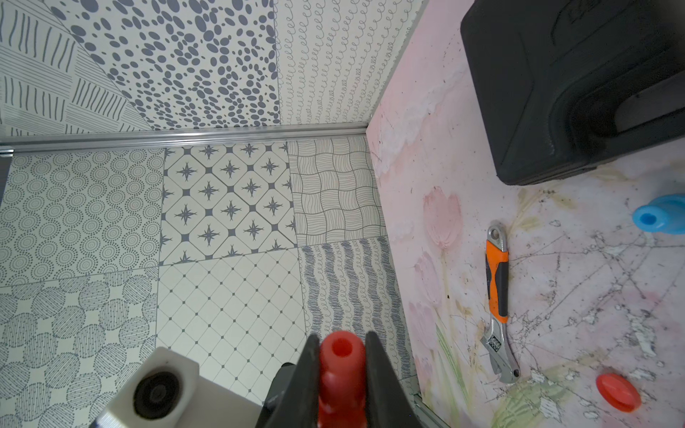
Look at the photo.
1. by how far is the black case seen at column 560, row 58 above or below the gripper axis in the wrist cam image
up by 10.2 centimetres
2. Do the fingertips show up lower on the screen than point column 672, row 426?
no
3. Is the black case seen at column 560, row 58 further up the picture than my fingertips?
yes
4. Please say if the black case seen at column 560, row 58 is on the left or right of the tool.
right
